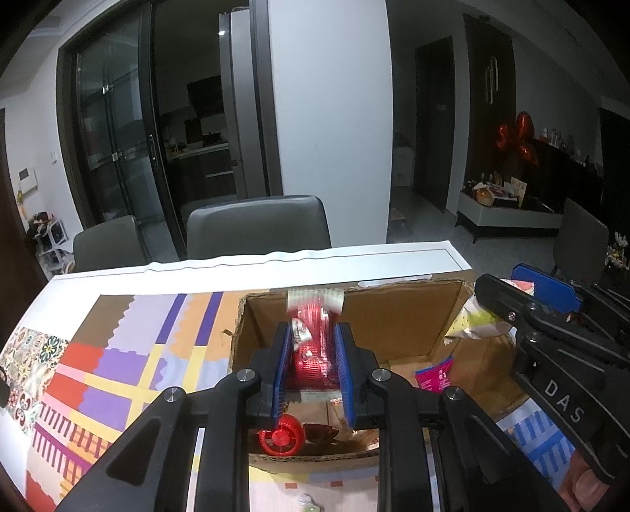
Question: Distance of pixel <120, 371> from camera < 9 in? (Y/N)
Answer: N

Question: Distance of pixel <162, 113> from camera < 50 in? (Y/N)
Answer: N

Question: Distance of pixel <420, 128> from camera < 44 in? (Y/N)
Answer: N

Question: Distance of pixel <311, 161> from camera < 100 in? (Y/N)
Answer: Y

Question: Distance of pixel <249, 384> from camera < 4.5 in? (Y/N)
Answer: Y

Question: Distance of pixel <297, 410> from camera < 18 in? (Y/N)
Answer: Y

